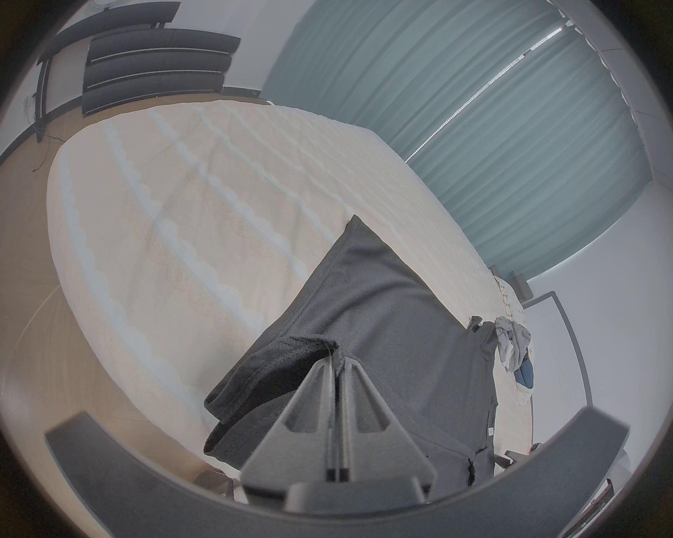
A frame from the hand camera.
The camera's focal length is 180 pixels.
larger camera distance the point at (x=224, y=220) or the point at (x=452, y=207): The point at (x=452, y=207)
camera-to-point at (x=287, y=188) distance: 24 centimeters
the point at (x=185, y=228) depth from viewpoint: 14 centimeters
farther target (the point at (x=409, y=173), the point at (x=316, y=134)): The point at (x=409, y=173)
